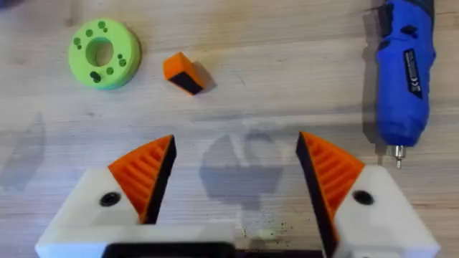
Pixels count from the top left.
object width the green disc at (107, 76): 9.0 centimeters
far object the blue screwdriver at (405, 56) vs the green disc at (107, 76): The green disc
